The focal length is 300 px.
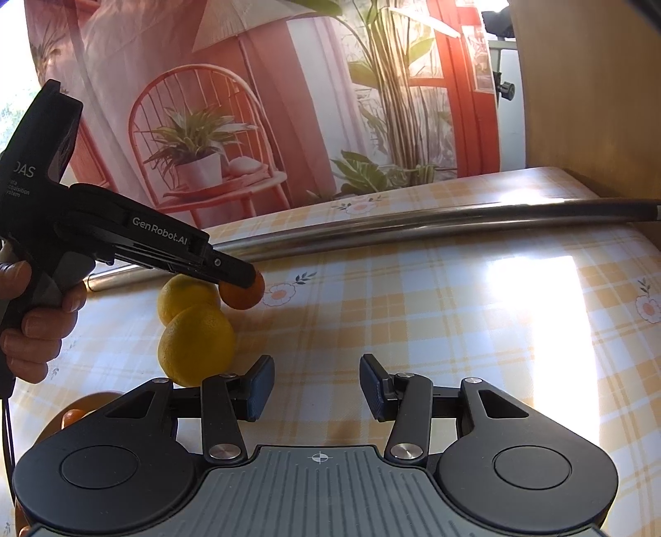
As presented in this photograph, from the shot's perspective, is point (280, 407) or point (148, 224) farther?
point (280, 407)

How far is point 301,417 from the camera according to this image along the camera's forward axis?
18.7cm

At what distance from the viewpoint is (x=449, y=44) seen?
440 millimetres

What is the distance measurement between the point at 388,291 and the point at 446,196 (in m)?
0.19

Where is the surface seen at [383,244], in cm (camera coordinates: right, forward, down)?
(6.7, 30.8, -4.4)

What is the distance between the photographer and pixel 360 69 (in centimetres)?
52.6

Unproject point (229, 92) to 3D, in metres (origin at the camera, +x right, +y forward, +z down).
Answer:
(-0.203, 0.599, -0.457)

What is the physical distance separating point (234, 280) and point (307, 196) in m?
0.59

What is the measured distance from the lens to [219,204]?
816 mm

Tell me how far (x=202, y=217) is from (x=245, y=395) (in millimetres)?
861

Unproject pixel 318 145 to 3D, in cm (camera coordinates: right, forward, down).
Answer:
(0.4, 66.8, -33.2)

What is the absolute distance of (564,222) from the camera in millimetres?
242

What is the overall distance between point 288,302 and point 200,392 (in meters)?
0.19

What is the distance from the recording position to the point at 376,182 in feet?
2.29

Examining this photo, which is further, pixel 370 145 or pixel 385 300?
pixel 370 145

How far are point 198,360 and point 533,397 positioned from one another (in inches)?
8.80

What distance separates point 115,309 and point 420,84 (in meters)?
0.69

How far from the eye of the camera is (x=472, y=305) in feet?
0.70

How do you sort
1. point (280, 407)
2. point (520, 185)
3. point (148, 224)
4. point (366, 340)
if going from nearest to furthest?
point (148, 224), point (280, 407), point (366, 340), point (520, 185)

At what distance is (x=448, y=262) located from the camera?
0.26 meters

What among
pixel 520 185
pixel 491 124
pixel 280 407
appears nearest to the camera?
pixel 280 407

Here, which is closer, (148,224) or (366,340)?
(148,224)

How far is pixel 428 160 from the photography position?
627 millimetres
